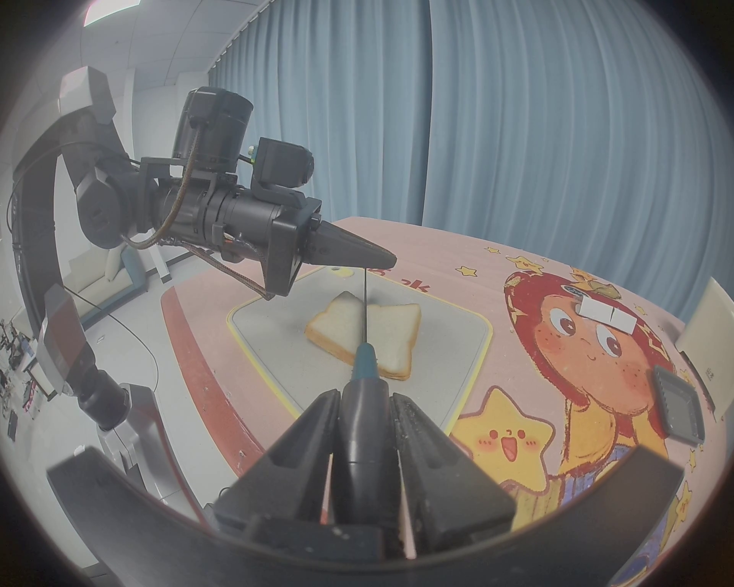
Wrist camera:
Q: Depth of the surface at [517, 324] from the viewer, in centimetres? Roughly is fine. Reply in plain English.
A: The surface at [517, 324] has a depth from the camera of 20 centimetres.
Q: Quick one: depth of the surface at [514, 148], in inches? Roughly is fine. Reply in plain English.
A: The surface at [514, 148] lies at roughly 24 inches from the camera.
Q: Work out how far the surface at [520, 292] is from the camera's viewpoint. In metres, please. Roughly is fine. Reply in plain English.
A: The distance between the lens and the surface at [520, 292] is 0.25 metres.
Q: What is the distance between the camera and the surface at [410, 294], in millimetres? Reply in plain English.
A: The distance between the lens and the surface at [410, 294] is 249 millimetres.
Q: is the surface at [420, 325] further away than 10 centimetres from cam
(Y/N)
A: Y
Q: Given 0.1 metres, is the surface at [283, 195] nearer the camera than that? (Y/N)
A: N
